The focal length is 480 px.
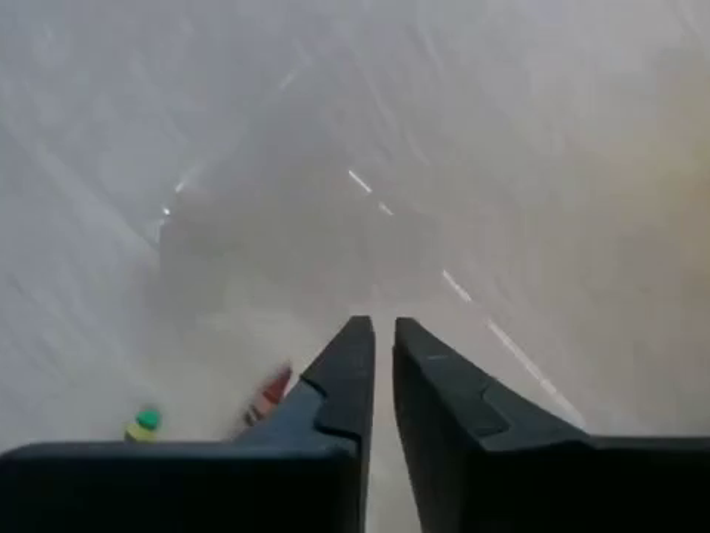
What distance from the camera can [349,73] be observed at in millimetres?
165

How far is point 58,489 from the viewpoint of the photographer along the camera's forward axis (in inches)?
1.28

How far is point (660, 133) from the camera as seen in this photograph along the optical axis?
0.605 feet

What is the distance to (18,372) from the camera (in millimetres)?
165

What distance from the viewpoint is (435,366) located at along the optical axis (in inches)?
3.16

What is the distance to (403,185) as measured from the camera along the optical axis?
174 mm

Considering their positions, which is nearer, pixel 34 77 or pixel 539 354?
pixel 34 77

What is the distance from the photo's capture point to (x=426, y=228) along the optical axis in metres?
0.18

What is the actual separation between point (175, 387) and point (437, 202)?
4.61 inches

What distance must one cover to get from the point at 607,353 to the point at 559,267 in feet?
0.14

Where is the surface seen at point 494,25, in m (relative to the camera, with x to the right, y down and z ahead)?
(0.050, -0.085, 0.169)

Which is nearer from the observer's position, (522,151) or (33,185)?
(33,185)

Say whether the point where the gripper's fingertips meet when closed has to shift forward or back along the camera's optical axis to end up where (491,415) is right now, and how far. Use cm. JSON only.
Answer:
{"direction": "back", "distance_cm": 4.5}

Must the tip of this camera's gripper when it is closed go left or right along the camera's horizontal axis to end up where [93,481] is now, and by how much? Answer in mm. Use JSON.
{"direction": "left", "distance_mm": 27}

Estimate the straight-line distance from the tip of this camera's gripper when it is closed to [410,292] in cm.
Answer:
7.2

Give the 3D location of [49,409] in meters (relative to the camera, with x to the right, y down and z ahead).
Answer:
(-0.110, 0.051, 0.168)

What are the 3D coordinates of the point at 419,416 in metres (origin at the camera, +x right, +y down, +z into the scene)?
(0.011, 0.026, 0.083)

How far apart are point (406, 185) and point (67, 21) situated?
12.4 cm

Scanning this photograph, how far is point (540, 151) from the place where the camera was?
0.587 ft

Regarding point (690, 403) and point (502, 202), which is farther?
point (690, 403)

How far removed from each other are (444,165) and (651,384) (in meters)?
0.13

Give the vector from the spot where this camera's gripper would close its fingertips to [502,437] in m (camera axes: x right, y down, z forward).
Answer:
(0.010, 0.003, -0.050)

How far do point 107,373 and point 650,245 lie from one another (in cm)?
21.3

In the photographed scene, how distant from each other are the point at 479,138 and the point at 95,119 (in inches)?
5.24

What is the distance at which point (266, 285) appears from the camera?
6.77 inches
